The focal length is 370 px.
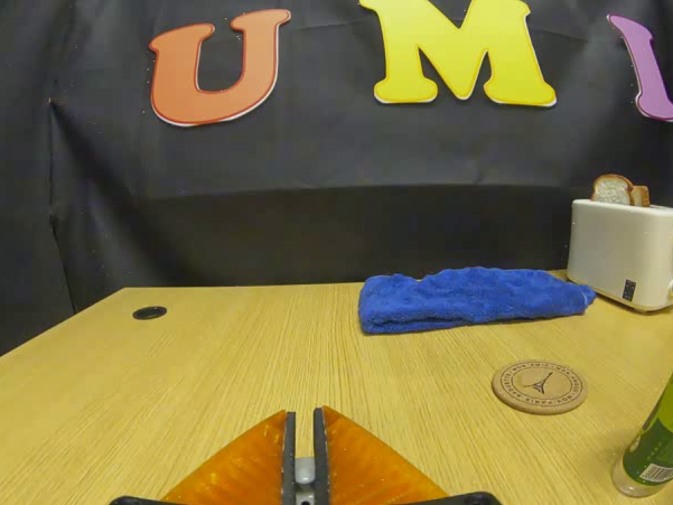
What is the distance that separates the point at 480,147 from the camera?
559mm

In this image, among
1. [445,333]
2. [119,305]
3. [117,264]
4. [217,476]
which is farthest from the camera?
[117,264]

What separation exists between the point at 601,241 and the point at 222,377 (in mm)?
531

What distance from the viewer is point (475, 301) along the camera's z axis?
414mm

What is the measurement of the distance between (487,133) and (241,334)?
1.753ft

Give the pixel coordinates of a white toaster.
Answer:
[625, 248]

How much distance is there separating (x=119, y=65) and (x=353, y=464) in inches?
35.75

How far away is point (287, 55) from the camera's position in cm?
59.2

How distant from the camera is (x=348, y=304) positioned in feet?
1.672

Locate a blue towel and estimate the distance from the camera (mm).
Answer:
(469, 297), 427 mm

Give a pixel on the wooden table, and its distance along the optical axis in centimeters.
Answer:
(122, 393), 25.8 centimeters

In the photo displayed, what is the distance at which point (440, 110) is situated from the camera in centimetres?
56.3

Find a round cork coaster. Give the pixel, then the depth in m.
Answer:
(538,386), 0.248 m

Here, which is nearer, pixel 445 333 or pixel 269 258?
pixel 445 333

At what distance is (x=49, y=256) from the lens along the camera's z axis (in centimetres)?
60.7

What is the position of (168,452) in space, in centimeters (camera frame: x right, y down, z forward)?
(-11.2, 15.6, 19.0)

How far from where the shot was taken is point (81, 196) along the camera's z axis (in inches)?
25.04

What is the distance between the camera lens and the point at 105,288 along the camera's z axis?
662 mm

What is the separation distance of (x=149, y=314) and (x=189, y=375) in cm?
22.6

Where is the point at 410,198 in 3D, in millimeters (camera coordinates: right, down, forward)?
(123, -101, 580)

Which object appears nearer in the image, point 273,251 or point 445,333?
point 445,333
